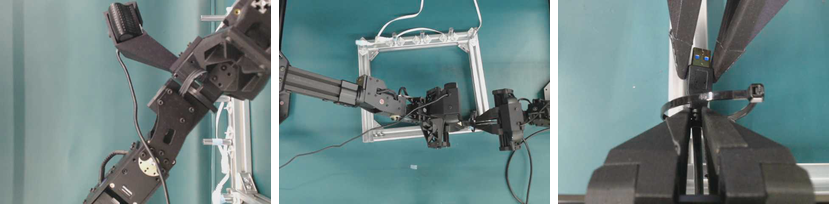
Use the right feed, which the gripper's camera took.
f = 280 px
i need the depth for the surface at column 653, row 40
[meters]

0.241

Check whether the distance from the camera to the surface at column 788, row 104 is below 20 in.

yes

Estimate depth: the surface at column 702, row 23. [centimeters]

23.4

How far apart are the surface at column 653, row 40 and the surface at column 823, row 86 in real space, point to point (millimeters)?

152

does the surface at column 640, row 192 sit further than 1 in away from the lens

yes

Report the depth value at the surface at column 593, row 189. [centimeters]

6.4

